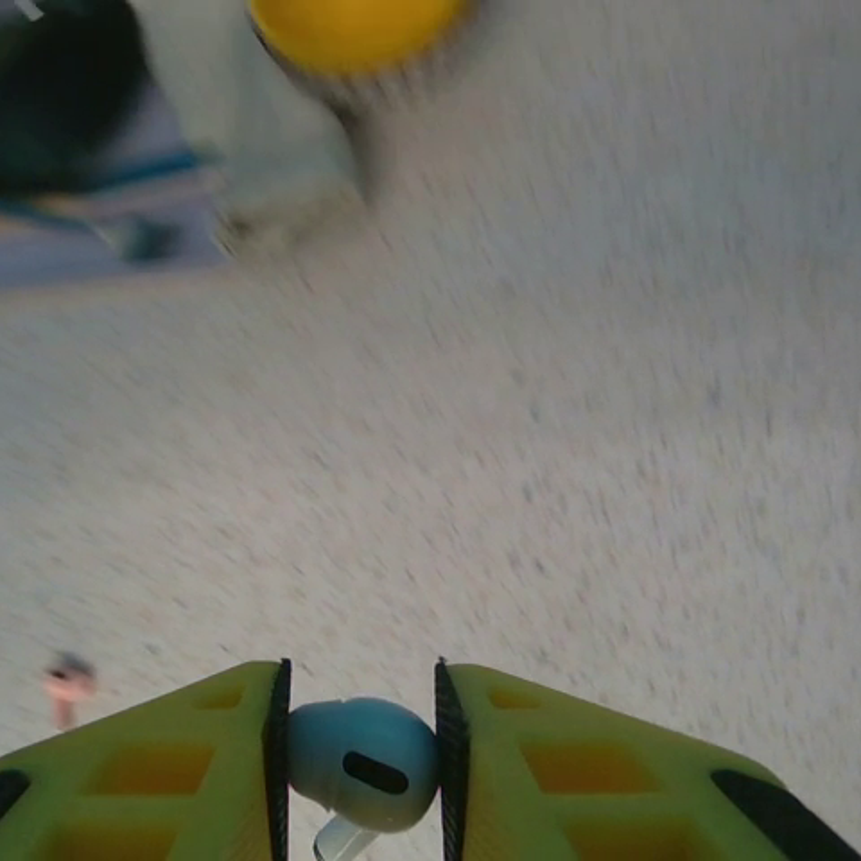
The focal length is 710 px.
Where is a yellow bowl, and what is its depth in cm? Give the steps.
Pixel: (329, 36)
Endpoints: (262, 37), (443, 37)
Size in pixels = 443 − 262 = 181 px
Physical size ≈ 8.4 cm
Distance = focal length × physical size ÷ size in pixels = 710 × 8.4 ÷ 181 = 33.0 cm
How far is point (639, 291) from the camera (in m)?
0.315
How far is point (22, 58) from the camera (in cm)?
44.5
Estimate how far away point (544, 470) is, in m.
0.309
